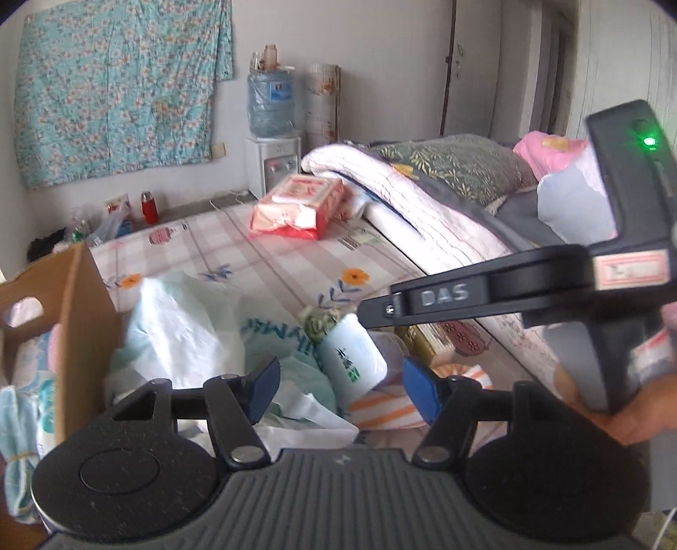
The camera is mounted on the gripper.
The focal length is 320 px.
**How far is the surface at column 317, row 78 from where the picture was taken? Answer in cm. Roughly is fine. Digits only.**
155

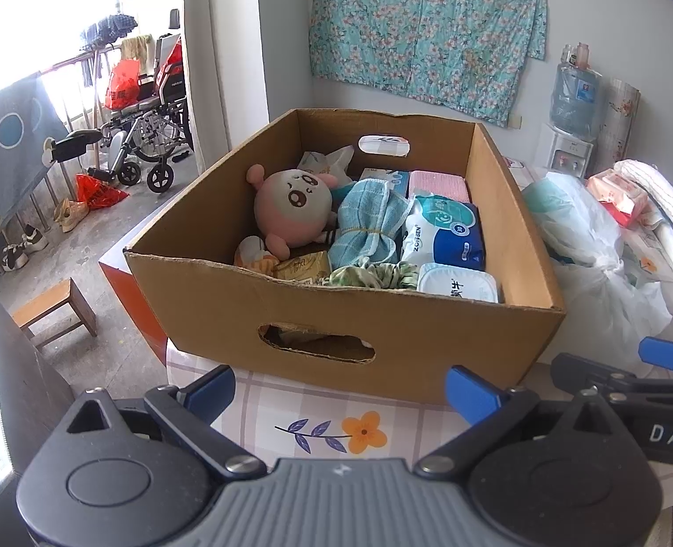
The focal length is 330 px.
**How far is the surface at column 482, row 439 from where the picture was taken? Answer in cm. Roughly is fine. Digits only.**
6

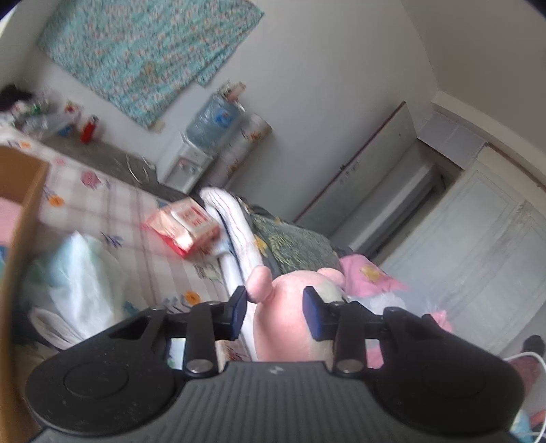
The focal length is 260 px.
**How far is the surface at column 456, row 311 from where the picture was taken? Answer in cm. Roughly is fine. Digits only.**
185

